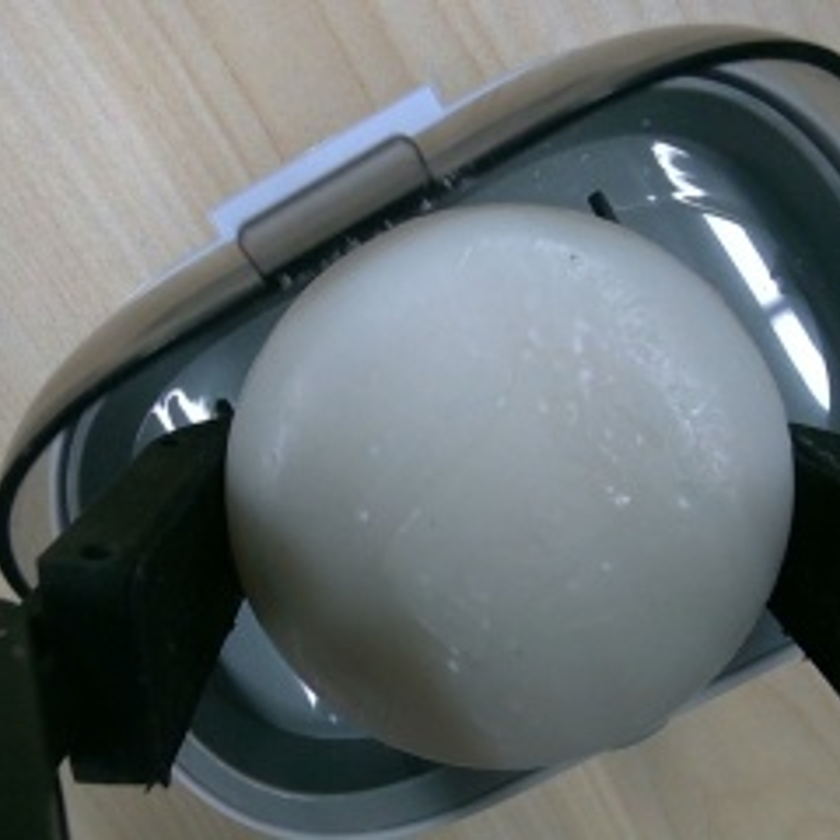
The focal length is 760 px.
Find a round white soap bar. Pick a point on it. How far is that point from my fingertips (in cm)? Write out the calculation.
Where the fingertips would meet: pixel (489, 463), depth: about 11.2 cm
Round white soap bar: pixel (512, 474), depth: about 6.9 cm
Ahead = object depth - fingertip depth = 6.9 - 11.2 = -4.3 cm
Right of the fingertips: about -0.1 cm
Down from the fingertips: about -0.2 cm
Distance = sqrt(ahead^2 + right^2 + down^2) = sqrt((-4.3)^2 + (-0.1)^2 + (-0.2)^2) = 4.3 cm
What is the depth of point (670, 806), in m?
0.17
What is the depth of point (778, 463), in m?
0.08
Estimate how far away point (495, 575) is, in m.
0.07
